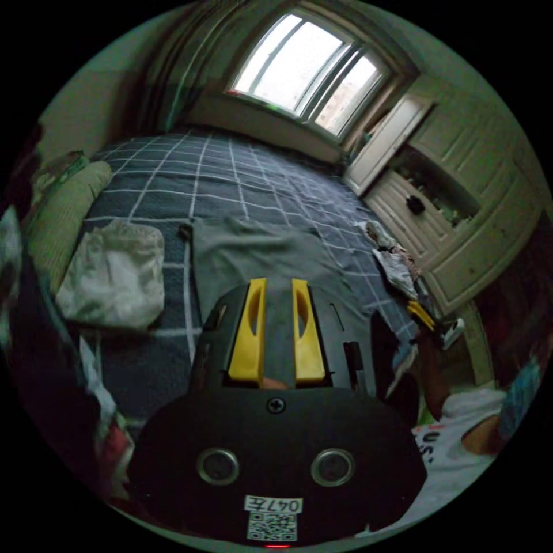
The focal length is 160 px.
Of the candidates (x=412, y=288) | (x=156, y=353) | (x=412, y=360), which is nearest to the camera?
(x=156, y=353)

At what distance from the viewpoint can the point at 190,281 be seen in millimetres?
353

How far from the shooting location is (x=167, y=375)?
8.94 inches

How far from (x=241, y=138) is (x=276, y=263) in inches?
67.35

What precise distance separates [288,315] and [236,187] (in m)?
0.628

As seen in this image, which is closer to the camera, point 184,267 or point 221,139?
point 184,267

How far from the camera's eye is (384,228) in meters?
1.553

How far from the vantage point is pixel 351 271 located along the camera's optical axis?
29.56 inches

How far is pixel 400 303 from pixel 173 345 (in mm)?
1147

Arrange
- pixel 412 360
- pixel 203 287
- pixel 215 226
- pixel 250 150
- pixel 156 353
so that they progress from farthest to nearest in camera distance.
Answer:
1. pixel 250 150
2. pixel 412 360
3. pixel 215 226
4. pixel 203 287
5. pixel 156 353

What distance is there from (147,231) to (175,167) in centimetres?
53.3

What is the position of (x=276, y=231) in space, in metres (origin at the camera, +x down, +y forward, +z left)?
(-0.190, 0.610, 0.009)

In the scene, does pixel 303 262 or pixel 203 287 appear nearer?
pixel 203 287

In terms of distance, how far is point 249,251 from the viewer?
1.586 feet

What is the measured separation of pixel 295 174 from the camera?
1233 millimetres

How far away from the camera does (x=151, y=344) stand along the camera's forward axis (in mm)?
242

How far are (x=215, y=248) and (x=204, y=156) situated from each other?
0.792m

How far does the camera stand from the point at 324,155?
1.812 meters

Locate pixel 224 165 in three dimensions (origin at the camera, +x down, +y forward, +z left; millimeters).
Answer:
(-684, 783, 316)

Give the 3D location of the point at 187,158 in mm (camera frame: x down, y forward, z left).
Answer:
(-689, 667, 511)

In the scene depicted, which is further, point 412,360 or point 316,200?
point 316,200

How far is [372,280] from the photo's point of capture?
823 millimetres

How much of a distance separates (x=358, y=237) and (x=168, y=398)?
1.258m
